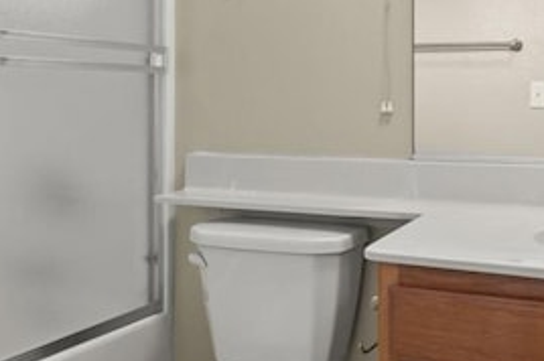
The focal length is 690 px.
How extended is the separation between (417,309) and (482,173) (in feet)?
1.90

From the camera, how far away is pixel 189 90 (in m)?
2.14

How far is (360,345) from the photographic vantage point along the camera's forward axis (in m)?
1.91

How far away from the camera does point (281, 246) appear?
1.75 m

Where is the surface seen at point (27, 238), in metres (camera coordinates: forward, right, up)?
(1.83, -0.59, -0.13)

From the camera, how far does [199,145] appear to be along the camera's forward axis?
7.04 feet

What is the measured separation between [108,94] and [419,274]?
1130mm

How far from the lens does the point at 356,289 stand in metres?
1.84

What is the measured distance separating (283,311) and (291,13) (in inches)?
32.3

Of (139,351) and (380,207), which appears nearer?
(380,207)

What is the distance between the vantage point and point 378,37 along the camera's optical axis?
5.97 ft

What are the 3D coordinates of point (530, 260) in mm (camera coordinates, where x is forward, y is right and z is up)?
(1136, 440, -136)

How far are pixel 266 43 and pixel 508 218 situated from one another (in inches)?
34.3

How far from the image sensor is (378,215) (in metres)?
1.66

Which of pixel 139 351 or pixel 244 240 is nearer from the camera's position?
pixel 244 240

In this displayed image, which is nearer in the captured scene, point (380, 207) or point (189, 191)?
point (380, 207)

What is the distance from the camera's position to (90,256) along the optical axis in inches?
79.1

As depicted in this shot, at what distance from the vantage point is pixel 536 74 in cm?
162

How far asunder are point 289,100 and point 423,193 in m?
0.48

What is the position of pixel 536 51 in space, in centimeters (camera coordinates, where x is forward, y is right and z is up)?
(161, 66, 32)

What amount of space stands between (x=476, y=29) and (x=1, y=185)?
1219mm
